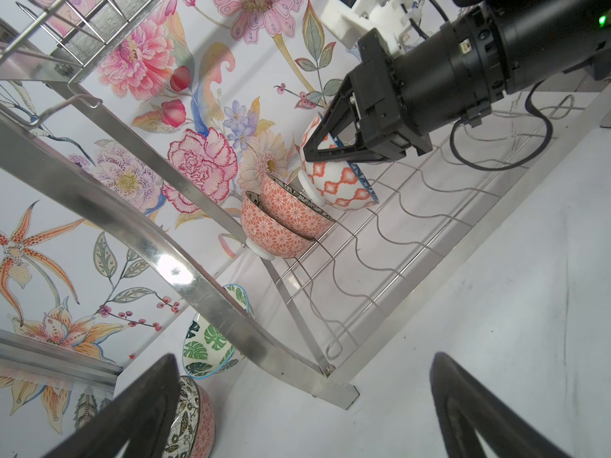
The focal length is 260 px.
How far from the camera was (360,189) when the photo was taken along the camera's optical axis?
0.242 metres

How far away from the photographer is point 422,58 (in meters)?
0.160

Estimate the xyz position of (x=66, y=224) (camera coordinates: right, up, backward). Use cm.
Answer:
(-40.9, 0.7, -43.9)

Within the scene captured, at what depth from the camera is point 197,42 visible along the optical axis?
0.407 metres

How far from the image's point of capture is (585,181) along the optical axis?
0.247 m

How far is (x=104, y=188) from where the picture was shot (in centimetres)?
15.4

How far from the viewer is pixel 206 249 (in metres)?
0.555

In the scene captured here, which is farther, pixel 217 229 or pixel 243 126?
pixel 217 229

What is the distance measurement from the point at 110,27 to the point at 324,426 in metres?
0.428

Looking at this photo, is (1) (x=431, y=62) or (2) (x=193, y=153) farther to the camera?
(2) (x=193, y=153)

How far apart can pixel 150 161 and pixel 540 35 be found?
0.367 m

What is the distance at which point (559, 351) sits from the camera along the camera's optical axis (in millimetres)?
197

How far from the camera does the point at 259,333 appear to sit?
0.591 ft

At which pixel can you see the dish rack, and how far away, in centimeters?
(399,237), 33.2 centimeters

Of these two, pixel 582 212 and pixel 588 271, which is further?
pixel 582 212

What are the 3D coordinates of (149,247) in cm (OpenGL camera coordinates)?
(-9.9, -1.1, -16.3)

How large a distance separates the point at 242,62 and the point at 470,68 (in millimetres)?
405

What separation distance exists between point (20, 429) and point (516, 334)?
0.725m
